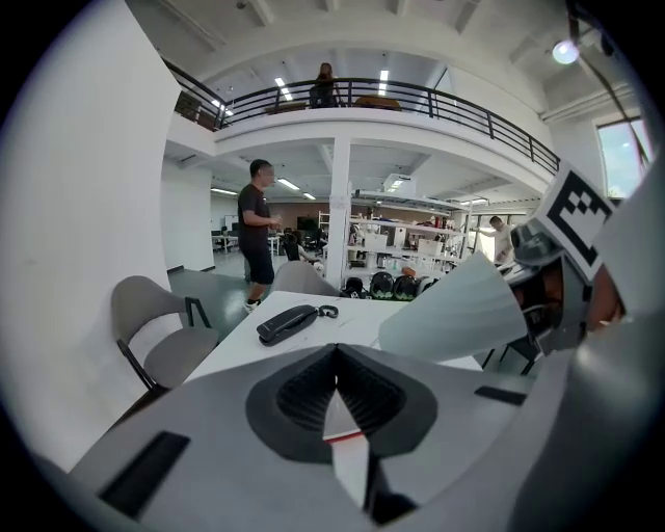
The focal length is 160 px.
- farthest of the surface at 235,145 and the surface at 206,170: surface at 206,170
- the surface at 272,155 z distance from camera (cm): 286
- estimated depth of the surface at 443,258 (cm): 208
- est. distance the surface at 195,313 to the surface at 215,183 (cm): 451
- the surface at 195,313 depth value (cm): 161
- estimated 3D distance, the surface at 443,258 to the surface at 235,145 (cm): 389
- depth reading for the surface at 315,166 (cm): 350
